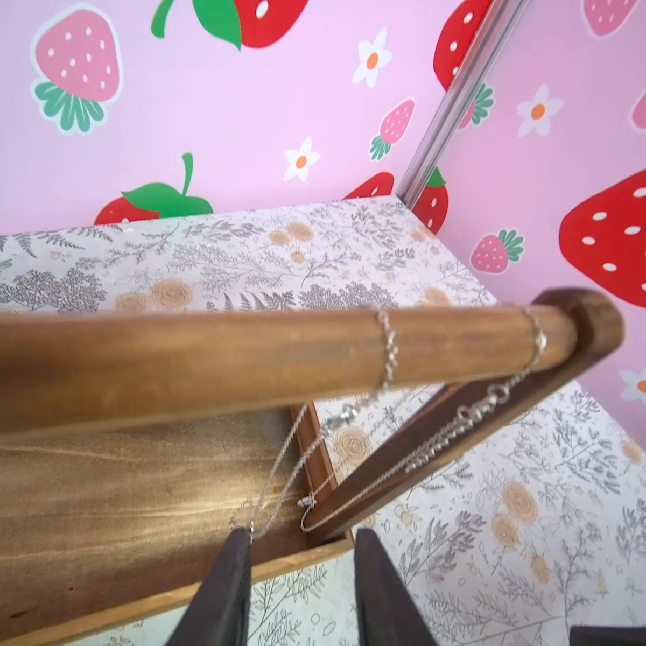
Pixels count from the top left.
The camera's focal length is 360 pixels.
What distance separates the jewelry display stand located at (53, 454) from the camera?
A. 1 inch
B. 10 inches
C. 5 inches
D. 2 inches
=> B
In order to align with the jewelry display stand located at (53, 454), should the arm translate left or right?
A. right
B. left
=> B
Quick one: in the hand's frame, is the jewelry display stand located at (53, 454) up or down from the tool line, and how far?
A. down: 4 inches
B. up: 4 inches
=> A
